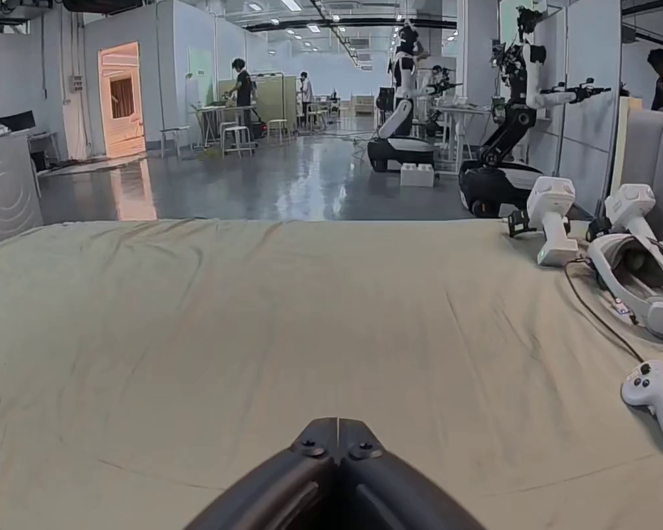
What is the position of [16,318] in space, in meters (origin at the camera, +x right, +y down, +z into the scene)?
(-0.593, 0.102, 0.542)

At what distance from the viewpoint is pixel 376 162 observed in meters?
3.900

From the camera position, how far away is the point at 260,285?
661 mm

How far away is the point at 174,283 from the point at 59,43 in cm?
763.1

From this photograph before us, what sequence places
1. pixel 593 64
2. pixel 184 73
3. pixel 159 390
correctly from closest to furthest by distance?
pixel 159 390, pixel 593 64, pixel 184 73

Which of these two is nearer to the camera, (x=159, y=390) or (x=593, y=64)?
(x=159, y=390)

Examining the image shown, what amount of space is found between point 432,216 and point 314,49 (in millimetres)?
5252

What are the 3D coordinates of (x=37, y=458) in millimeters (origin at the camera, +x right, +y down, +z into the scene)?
(-324, 213, 294)

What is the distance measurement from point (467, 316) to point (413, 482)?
51.4cm

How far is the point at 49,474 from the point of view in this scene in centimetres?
27.9

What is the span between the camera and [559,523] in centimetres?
23.9

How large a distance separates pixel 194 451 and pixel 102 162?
6.840 m

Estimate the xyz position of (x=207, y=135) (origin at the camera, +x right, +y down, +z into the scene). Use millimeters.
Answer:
(-2271, -2350, 6377)

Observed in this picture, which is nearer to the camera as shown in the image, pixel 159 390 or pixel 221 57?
pixel 159 390

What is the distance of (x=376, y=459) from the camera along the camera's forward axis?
8.6cm

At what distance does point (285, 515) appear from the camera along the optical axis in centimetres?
7.0

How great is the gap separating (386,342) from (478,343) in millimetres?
130

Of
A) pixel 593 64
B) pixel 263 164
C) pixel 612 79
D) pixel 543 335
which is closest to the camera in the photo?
pixel 543 335

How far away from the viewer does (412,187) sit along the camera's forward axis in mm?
3355

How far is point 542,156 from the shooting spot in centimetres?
328.4

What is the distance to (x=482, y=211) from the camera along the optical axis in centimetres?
244.3

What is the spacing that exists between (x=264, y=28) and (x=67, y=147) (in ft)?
14.269

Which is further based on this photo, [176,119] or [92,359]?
[176,119]
